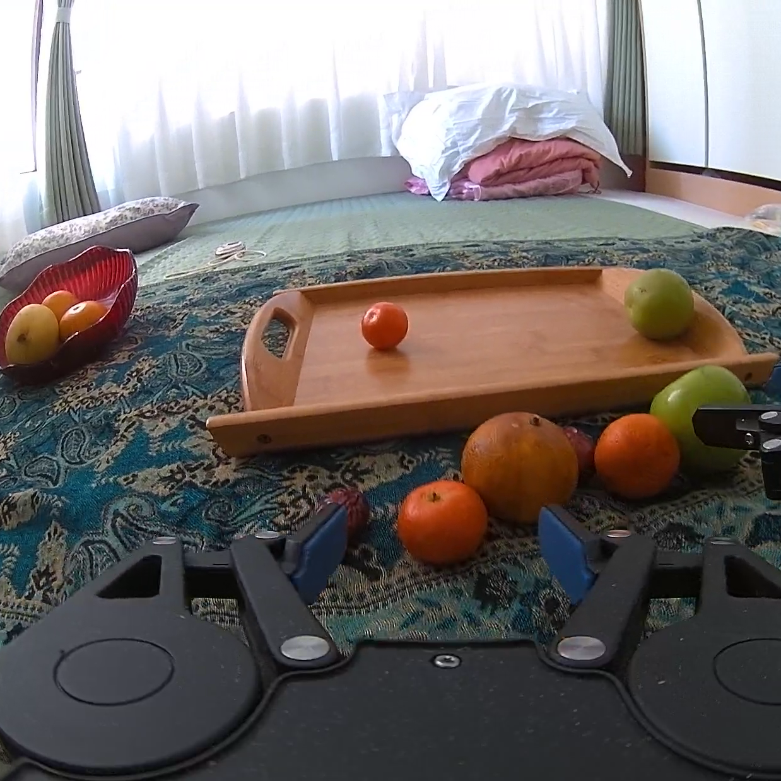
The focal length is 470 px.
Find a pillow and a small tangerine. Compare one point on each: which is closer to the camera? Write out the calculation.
Pillow: pixel (101, 233), depth: about 100.6 cm
Small tangerine: pixel (385, 325), depth: about 33.5 cm
Depths: 33.5 < 100.6
Closer to the camera: small tangerine
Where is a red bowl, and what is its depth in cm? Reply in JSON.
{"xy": [114, 277], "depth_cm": 48.0}
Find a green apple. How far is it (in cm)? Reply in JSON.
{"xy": [660, 304], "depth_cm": 32.7}
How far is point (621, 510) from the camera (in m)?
0.202
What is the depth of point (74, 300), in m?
0.430
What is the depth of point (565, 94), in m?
1.379
